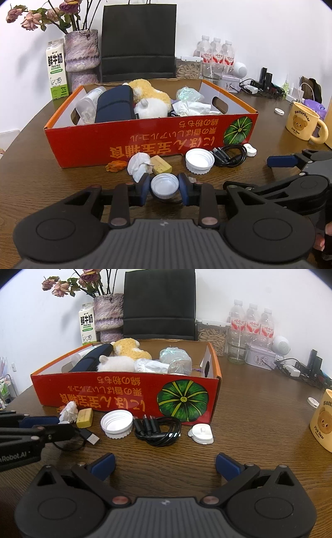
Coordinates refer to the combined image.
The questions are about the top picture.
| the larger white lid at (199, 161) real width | 0.042 metres |
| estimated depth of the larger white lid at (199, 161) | 0.208 metres |
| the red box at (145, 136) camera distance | 0.196 metres |
